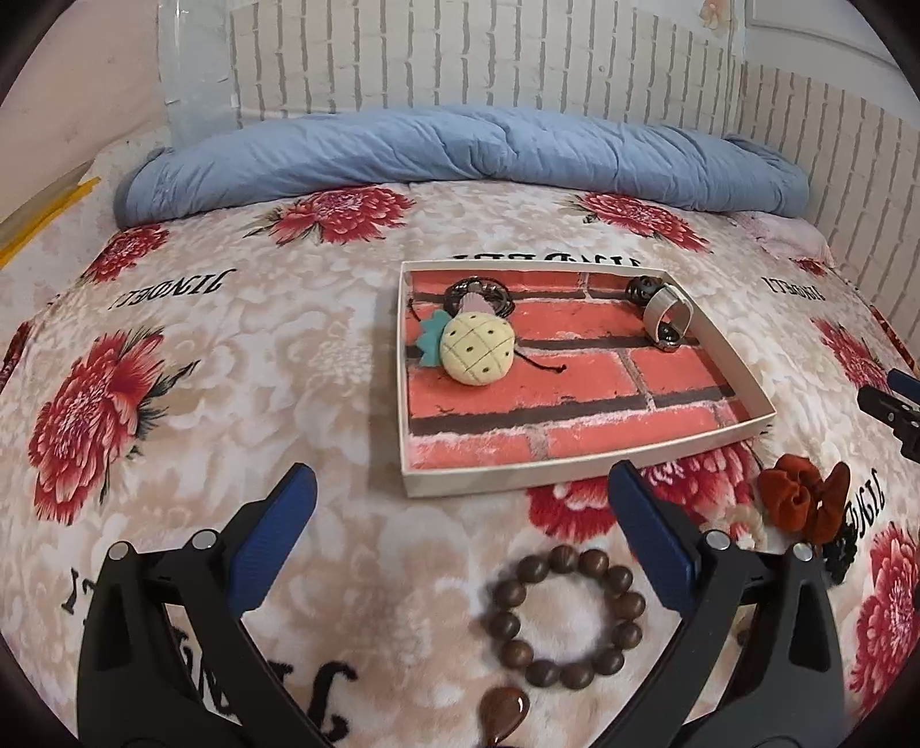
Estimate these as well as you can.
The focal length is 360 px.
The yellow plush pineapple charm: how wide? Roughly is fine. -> 2 inches.
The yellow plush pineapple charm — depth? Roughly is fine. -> 10 inches.
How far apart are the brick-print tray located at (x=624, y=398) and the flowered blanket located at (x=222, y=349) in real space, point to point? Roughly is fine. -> 15 inches.
